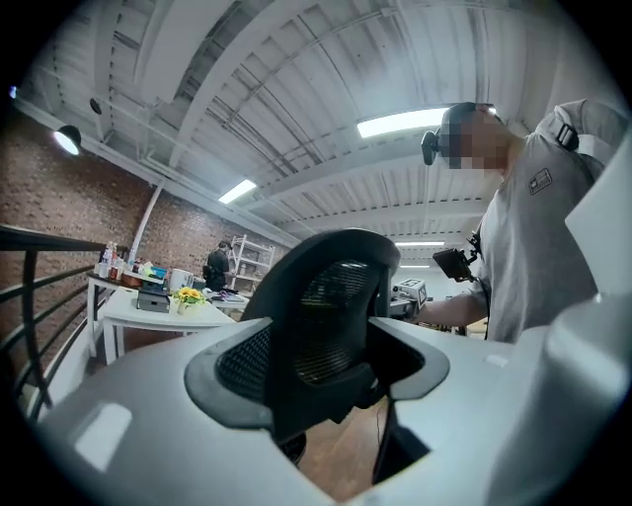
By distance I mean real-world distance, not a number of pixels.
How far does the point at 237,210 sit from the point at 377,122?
3643 mm

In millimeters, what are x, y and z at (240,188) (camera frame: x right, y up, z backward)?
(-1216, 978, -2098)

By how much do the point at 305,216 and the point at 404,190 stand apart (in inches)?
103.57

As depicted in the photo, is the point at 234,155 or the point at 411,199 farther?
the point at 411,199

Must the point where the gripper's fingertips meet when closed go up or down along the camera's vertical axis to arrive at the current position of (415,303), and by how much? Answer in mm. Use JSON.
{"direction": "down", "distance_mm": 93}

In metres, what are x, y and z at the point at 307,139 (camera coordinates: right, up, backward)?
(-0.138, 1.515, -1.768)

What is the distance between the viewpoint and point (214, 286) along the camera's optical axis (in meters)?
2.29

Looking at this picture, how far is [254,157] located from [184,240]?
2.31m

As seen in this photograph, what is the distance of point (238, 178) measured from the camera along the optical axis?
2731 mm

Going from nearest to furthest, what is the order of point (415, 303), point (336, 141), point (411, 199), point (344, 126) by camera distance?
point (415, 303) → point (344, 126) → point (336, 141) → point (411, 199)

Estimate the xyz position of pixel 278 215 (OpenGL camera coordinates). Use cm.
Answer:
(-115.3, 102.5, -429.8)

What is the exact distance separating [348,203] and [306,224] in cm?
150.5

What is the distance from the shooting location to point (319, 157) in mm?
2062

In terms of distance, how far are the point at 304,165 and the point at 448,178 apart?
241.1 cm

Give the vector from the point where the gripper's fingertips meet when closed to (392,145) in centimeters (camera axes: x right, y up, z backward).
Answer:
(93.1, 136.8, -142.3)

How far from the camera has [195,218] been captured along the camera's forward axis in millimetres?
2785

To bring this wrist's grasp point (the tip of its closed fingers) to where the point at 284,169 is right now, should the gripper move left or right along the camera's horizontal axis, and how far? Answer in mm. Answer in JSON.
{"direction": "left", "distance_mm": 584}

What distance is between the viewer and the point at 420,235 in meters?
3.97

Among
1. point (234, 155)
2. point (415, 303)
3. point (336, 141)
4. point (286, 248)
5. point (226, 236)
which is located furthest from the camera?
point (286, 248)

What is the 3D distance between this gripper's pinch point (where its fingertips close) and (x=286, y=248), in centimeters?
529.9

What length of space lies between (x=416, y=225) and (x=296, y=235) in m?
3.90

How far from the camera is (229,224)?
138.84 inches

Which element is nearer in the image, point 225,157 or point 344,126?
point 344,126

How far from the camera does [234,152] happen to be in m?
2.04

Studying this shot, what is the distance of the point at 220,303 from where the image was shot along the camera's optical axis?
53.25 inches

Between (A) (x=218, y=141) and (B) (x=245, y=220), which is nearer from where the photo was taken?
(A) (x=218, y=141)

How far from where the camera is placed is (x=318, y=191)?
2.91m
